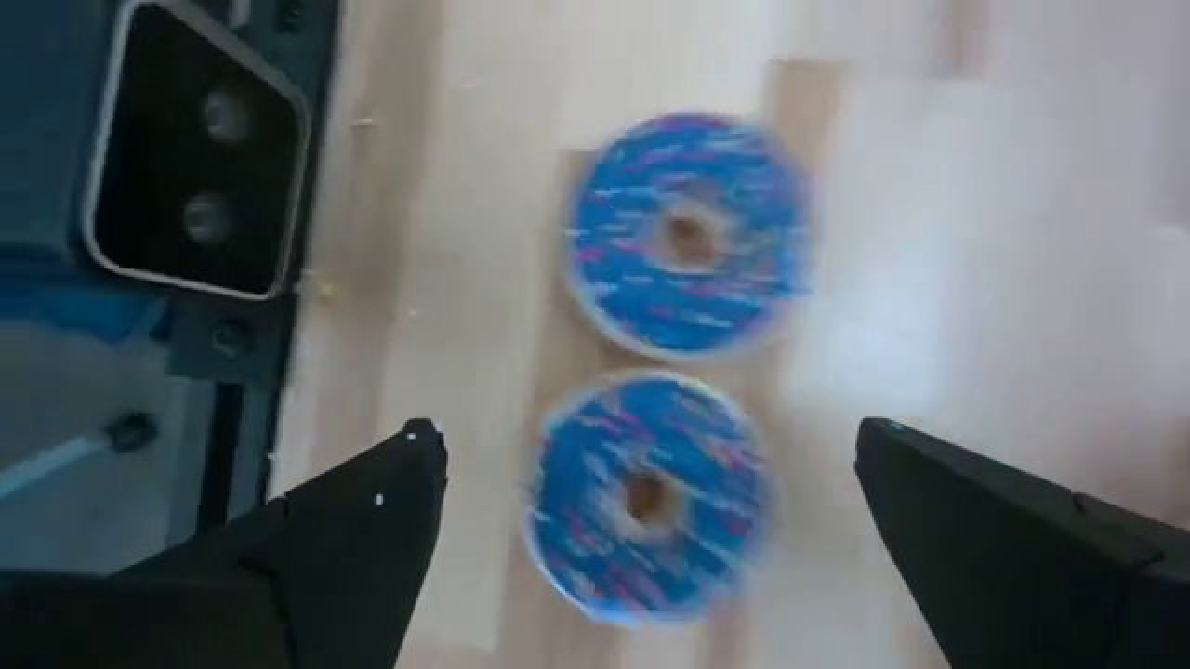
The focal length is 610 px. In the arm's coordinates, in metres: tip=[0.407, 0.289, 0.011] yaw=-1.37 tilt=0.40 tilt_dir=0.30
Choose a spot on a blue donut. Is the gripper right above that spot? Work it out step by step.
Blue donut: at (700, 158)
Going straight down, the gripper lands at: (654, 440)
Offset right in the picture ≈ 0.009 m
Offset up in the picture ≈ 0.052 m
Picture right, in the arm's axes = (cos(yaw), sin(yaw)) = (cos(-1.37), sin(-1.37)) = (0.199, -0.980)
Picture up, in the arm's axes = (-sin(yaw), cos(yaw)) = (0.980, 0.199)
Move = offset right × picture right + offset up × picture up = 0.009 × (0.199, -0.980) + 0.052 × (0.980, 0.199) = (0.053, 0.002) m
Target = tip + move = (0.407, 0.289) + (0.053, 0.002) = (0.460, 0.291) m
Distance to move = √(0.053² + 0.002²) = 0.053 m
Lined up (within 0.02 m)? 0.053 ≥ 0.02, so no
